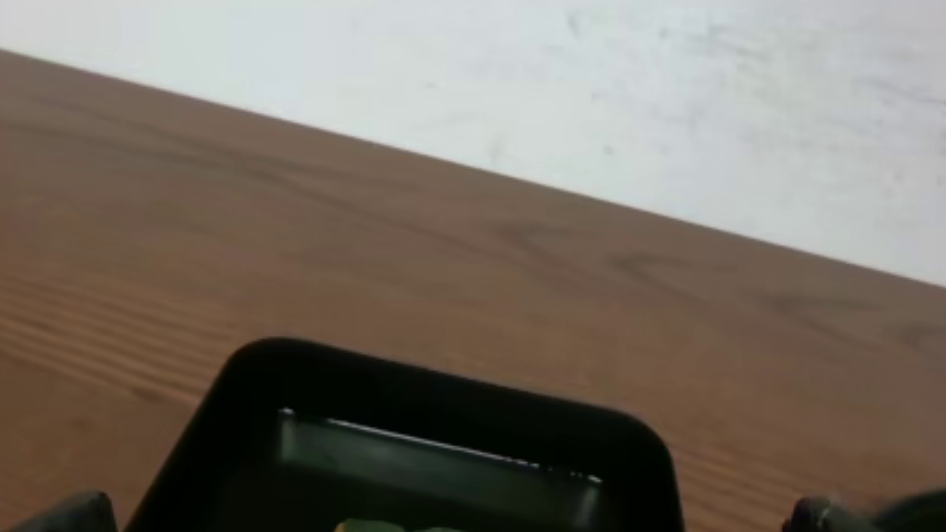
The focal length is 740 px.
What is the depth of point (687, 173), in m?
0.589
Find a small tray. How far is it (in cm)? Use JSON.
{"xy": [333, 435], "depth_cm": 33.0}
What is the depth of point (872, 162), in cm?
55.8
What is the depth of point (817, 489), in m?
0.365
